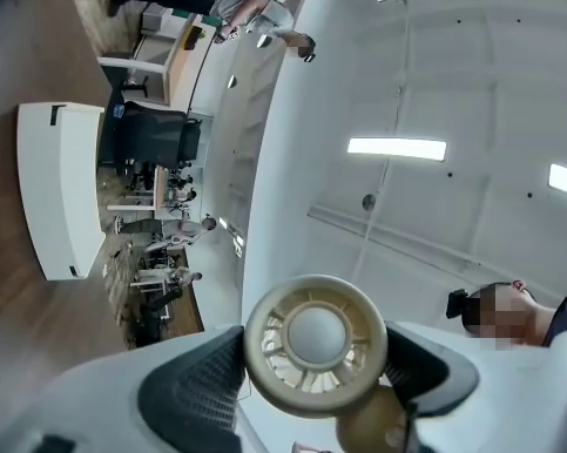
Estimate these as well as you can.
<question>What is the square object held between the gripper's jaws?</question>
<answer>It's round, not square; a cream object with a spoked front.</answer>
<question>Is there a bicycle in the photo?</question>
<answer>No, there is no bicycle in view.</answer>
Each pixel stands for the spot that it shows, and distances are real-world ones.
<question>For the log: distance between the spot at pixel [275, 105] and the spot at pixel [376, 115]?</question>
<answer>179cm</answer>
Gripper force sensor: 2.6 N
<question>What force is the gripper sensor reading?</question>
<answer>2.6 N</answer>
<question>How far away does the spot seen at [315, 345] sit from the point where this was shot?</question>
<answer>9cm</answer>
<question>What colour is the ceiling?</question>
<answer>The ceiling is white.</answer>
